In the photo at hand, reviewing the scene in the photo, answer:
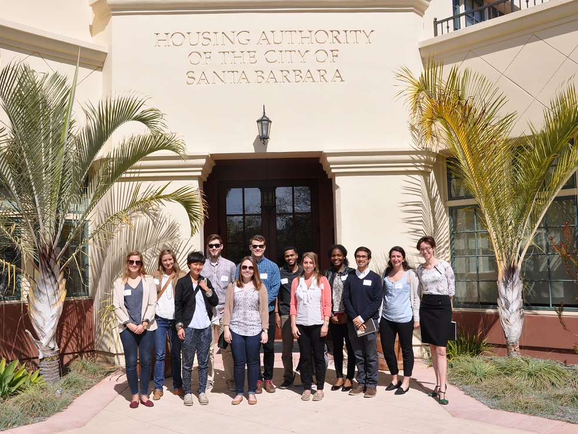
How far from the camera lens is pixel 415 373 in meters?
7.02

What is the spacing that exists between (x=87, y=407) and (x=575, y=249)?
6.20 meters

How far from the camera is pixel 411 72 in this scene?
831cm

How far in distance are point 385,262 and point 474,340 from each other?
1.56 meters

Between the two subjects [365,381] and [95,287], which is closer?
[365,381]

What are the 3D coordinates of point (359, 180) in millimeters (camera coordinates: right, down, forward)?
(1023, -525, 8091)

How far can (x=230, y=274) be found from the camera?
6480 millimetres

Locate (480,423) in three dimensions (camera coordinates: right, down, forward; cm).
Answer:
(172, 185, 505)

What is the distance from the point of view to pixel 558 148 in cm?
653

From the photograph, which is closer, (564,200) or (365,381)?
(365,381)

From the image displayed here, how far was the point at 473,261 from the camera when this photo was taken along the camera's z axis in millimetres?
8151

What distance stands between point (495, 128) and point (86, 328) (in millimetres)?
6357

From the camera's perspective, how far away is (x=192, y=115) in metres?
8.12

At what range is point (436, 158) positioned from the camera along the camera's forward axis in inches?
331

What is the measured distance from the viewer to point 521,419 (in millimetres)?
5163

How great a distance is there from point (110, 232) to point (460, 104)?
5071mm

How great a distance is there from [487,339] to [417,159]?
268 centimetres

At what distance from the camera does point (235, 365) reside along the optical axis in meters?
5.76

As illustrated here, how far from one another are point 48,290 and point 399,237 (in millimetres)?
4667

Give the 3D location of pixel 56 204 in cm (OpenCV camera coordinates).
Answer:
(-266, -14, 636)

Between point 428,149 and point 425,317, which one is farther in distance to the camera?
point 428,149
